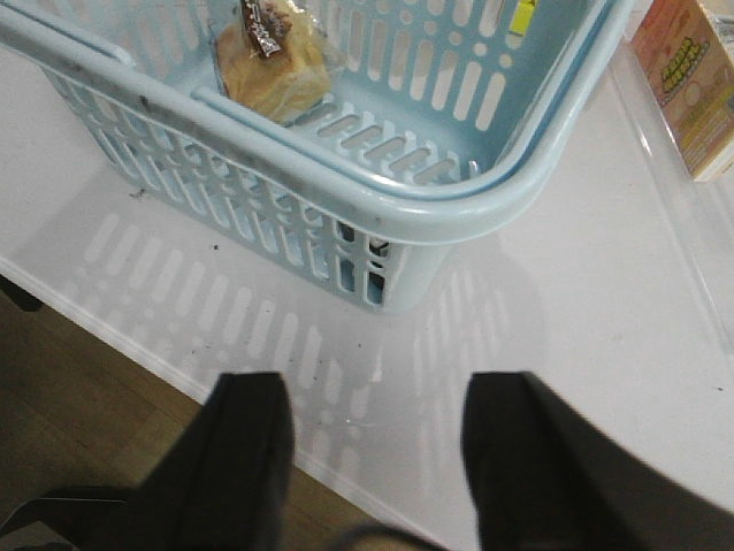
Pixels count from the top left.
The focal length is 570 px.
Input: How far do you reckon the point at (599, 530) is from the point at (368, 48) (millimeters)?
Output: about 411 millimeters
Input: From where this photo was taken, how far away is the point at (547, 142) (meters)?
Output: about 0.229 meters
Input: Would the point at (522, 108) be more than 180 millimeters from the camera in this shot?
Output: yes
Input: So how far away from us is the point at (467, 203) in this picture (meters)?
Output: about 0.212 meters
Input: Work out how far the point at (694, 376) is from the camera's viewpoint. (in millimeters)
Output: about 386 millimeters
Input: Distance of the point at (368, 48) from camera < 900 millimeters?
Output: yes
